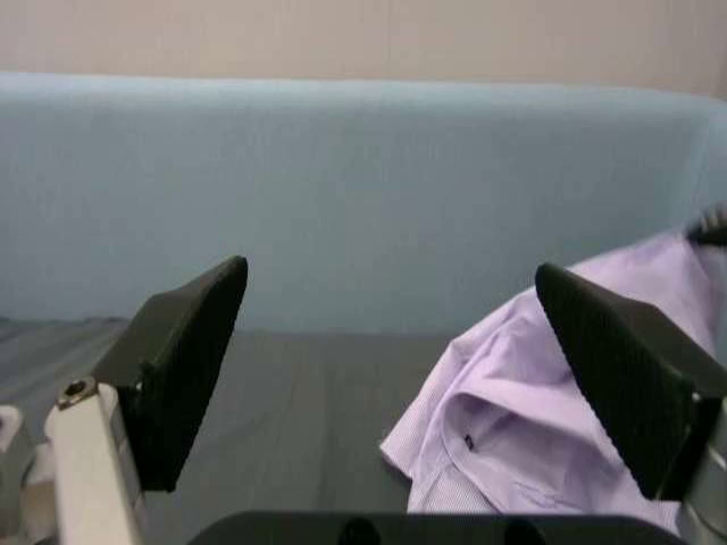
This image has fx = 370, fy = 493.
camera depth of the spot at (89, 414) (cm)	6.8
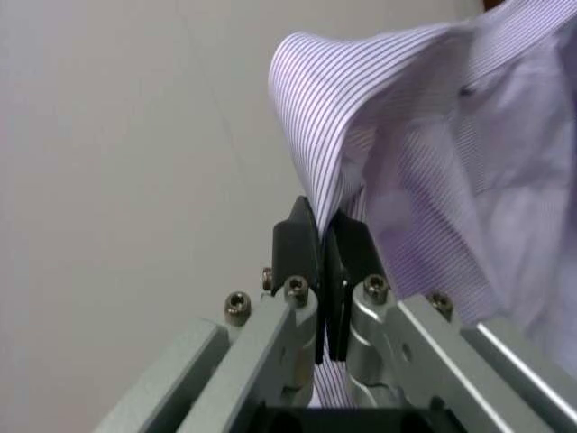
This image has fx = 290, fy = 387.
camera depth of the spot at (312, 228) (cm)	12.1
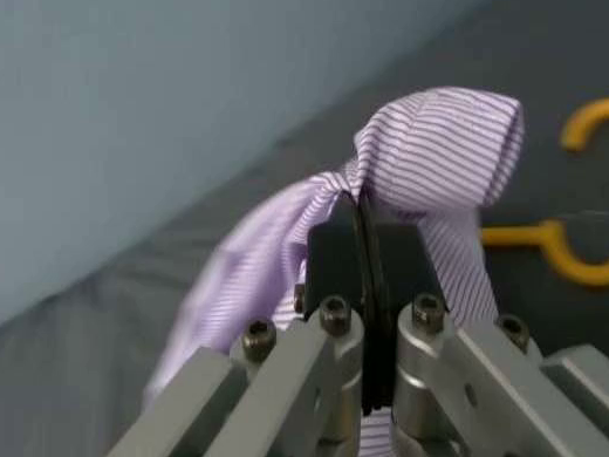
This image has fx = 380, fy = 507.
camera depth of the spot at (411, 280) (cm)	11.0
